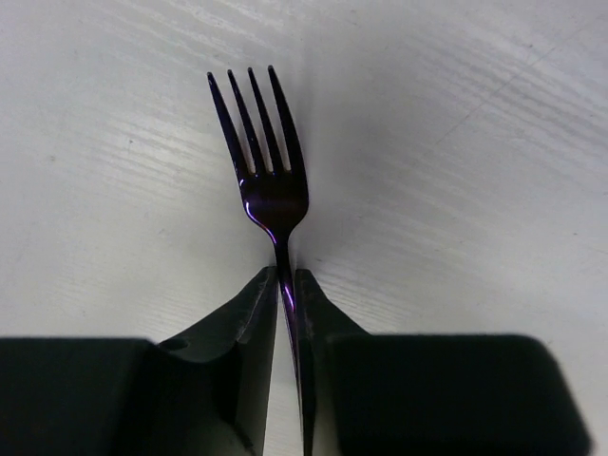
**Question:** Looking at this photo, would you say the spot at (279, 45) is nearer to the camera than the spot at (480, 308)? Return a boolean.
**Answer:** true

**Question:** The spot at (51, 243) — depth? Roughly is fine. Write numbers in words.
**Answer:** fifteen centimetres

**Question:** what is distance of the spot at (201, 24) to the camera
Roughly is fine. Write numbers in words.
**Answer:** ten centimetres

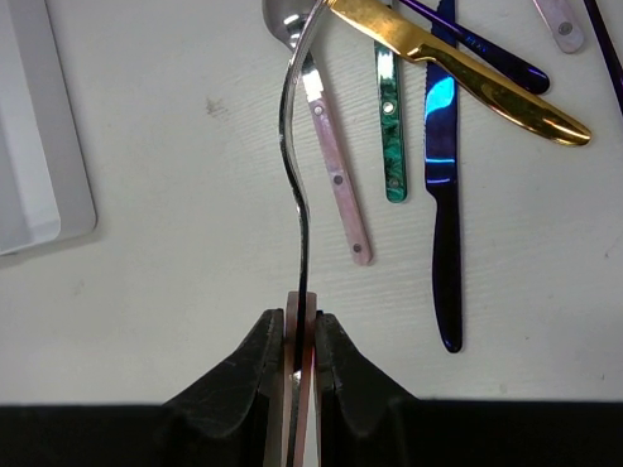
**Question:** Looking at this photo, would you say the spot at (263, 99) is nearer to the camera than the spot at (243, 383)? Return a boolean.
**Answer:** false

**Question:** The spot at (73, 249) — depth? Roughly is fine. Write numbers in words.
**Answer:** forty-six centimetres

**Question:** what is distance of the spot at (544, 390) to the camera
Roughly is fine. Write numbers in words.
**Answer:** twenty-nine centimetres

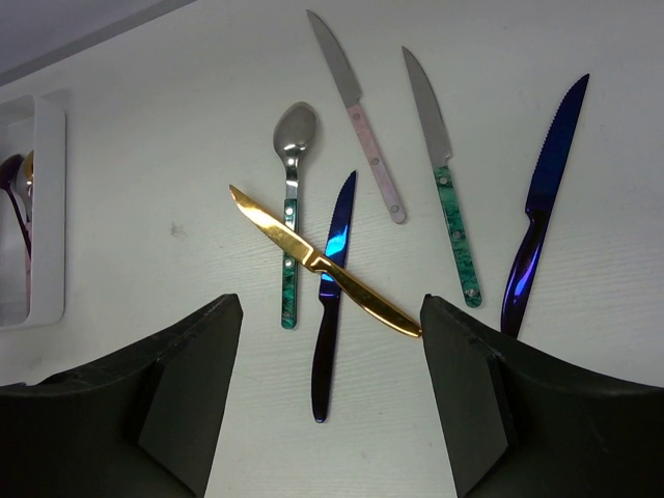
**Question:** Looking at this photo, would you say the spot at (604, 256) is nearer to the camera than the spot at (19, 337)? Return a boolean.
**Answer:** true

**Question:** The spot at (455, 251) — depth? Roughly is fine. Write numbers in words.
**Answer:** thirty-two centimetres

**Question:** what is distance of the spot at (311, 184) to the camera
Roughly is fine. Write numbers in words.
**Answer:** thirty-seven centimetres

